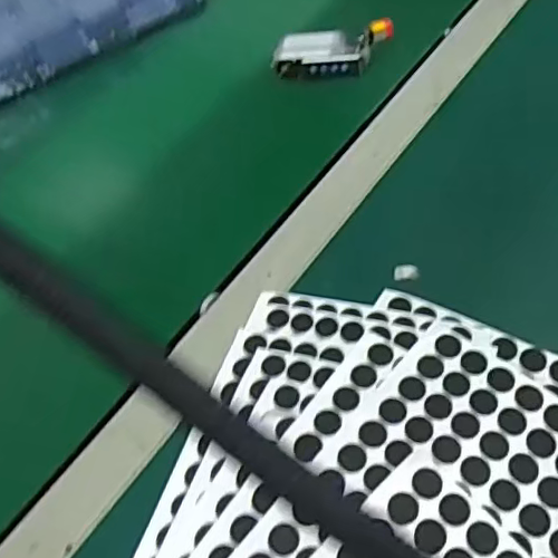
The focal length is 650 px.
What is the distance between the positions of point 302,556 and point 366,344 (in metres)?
0.12

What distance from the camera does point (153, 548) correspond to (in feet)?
1.15

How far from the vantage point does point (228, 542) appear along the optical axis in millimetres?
326

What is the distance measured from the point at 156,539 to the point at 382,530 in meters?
0.12

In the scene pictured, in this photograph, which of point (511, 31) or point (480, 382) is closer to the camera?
point (480, 382)

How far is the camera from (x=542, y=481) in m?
0.32

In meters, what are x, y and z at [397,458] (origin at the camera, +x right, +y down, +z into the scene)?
(0.060, 0.090, 0.330)

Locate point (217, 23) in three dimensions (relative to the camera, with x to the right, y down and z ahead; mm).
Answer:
(-78, -326, 825)

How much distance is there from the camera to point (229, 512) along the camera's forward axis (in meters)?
0.34

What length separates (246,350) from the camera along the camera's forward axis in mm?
409

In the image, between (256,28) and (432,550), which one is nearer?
(432,550)

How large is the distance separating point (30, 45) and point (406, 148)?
0.40m

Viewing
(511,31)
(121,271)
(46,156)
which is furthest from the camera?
(121,271)

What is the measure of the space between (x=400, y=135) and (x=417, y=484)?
277 mm

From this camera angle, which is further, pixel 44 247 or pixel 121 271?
pixel 121 271

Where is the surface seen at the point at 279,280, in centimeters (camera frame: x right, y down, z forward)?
(0.1, 0.1, 44.3)

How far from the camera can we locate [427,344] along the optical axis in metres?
0.37

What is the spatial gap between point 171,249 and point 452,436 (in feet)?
2.47

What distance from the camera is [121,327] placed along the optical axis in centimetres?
104.0

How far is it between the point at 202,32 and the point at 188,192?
0.850 ft

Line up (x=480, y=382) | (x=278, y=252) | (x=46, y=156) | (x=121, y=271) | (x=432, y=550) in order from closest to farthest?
(x=432, y=550)
(x=480, y=382)
(x=278, y=252)
(x=46, y=156)
(x=121, y=271)

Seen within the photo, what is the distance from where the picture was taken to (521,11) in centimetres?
54.5

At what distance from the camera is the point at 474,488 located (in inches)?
12.44
